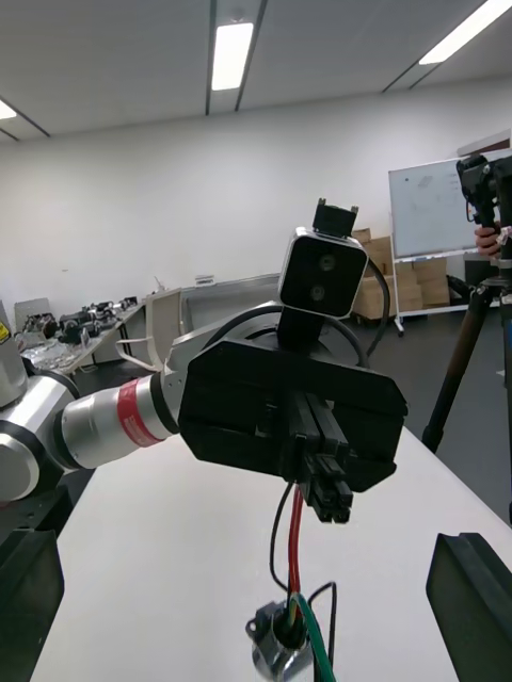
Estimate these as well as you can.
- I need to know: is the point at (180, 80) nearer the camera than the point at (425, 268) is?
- yes
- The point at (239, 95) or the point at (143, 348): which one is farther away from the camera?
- the point at (239, 95)
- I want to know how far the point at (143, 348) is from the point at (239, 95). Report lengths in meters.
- ~3.10 m
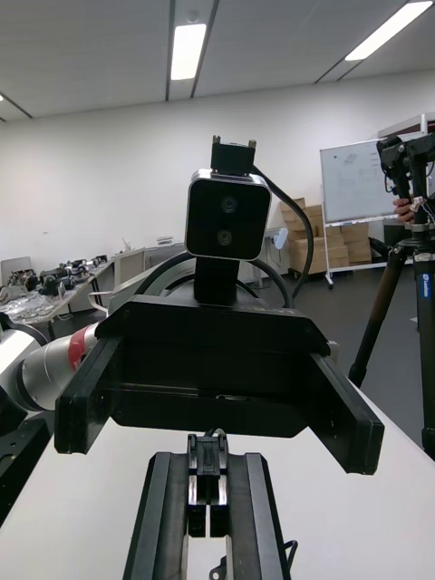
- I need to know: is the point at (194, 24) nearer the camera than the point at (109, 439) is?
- no
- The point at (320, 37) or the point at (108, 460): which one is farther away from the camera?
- the point at (320, 37)
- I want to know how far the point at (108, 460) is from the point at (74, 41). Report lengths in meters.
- ~3.76 m
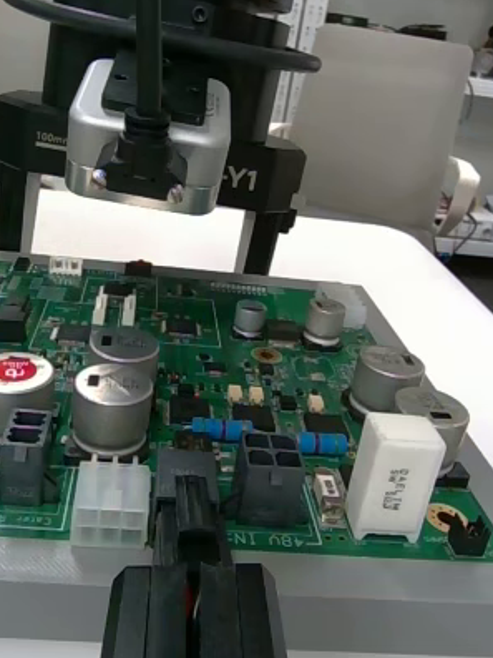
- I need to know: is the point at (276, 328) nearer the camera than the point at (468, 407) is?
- yes
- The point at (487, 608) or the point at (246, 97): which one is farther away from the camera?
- the point at (246, 97)
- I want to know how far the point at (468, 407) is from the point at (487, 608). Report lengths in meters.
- ~0.39 m
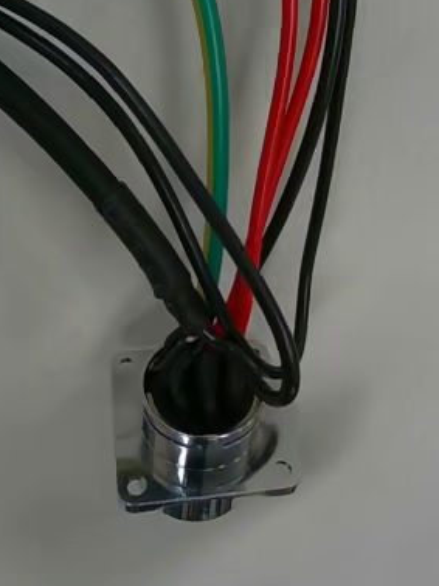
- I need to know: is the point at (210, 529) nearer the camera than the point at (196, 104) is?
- no
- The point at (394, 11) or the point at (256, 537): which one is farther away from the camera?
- the point at (256, 537)
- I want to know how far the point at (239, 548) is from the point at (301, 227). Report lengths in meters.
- ~0.09 m
